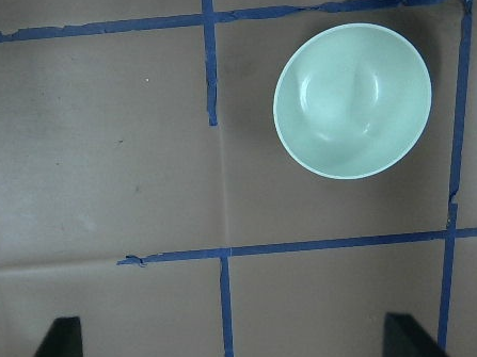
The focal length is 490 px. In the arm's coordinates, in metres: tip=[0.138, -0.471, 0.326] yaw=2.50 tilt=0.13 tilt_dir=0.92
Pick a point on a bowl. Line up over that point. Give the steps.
Bowl: at (353, 90)
Going straight down, the gripper lands at: (206, 132)
Offset right in the picture ≈ 0.139 m
Offset up in the picture ≈ 0.040 m
Picture right, in the arm's axes = (cos(yaw), sin(yaw)) = (cos(2.50), sin(2.50)) = (-0.801, 0.598)
Picture up, in the arm's axes = (-sin(yaw), cos(yaw)) = (-0.598, -0.801)
Move = offset right × picture right + offset up × picture up = 0.139 × (-0.801, 0.598) + 0.040 × (-0.598, -0.801) = (-0.135, 0.051) m
Goal = tip + move = (0.138, -0.471) + (-0.135, 0.051) = (0.003, -0.420) m
Distance to move = √((-0.135)² + 0.051²) = 0.144 m
Lined up before the move (within 0.02 m)? 0.144 ≥ 0.02, so no
